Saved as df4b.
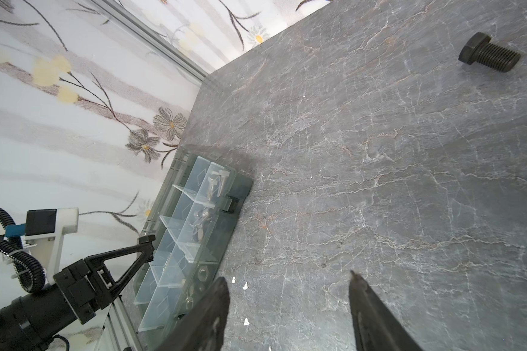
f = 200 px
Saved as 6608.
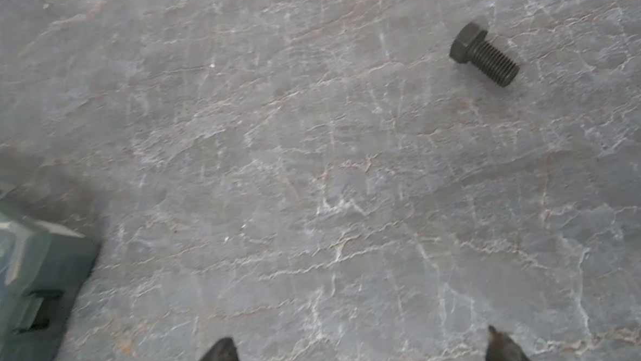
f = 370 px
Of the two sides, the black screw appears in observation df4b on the right.
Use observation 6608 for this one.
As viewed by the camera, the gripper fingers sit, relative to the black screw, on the left.
